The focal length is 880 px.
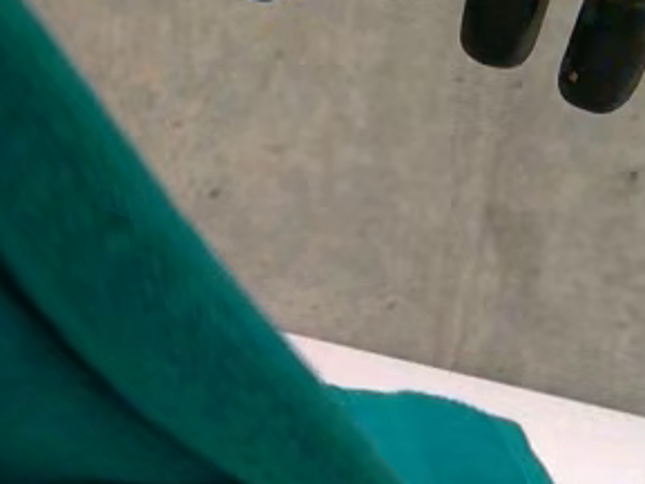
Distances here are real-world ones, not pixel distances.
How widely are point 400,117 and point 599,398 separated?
23.5 cm

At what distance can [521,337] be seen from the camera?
2.039 feet

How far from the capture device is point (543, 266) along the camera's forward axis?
2.000 ft

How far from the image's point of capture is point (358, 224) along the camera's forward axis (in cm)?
66.5

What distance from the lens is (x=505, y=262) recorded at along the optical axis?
62.0 cm

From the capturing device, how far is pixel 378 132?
64.9 cm

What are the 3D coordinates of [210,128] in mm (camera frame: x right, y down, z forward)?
(-90, -91, 709)

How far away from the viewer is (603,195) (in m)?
0.588

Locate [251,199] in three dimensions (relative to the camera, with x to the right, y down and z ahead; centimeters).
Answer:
(-5.8, -3.3, 70.1)

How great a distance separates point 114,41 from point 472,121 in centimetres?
31.3

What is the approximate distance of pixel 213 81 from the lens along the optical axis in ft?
2.306

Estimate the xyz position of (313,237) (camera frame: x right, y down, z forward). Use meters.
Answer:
(-0.008, -0.003, 0.682)

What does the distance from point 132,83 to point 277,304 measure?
8.79 inches

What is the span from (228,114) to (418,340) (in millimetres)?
229

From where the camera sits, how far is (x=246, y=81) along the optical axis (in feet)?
2.267

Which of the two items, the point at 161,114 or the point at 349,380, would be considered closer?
the point at 349,380

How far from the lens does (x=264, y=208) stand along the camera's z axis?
0.697 meters

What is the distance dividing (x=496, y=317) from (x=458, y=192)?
3.59 inches

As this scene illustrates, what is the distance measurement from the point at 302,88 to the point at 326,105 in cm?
2.4
